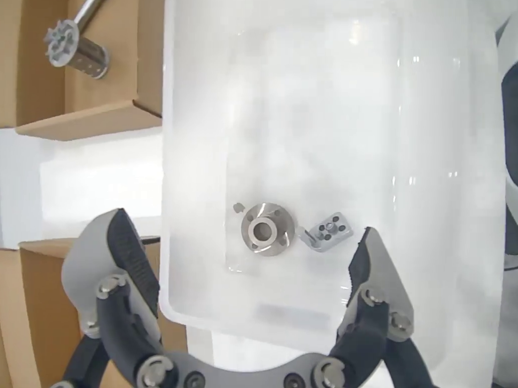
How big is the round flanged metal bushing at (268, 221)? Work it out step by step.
Physical size ≈ 5.4 cm
Edges: (268, 202), (268, 255)
Apparent size = 255 - 202 = 53 px
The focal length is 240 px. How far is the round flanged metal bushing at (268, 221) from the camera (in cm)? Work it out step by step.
Depth = focal length * physical size / apparent size = 240 * 5.4 / 53 = 24.5 cm
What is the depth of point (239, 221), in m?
0.259
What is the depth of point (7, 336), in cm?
35.5
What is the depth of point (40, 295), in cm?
32.8
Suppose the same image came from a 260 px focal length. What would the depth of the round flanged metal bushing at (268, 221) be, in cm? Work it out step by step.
Depth = focal length * physical size / apparent size = 260 * 5.4 / 53 = 26.5 cm
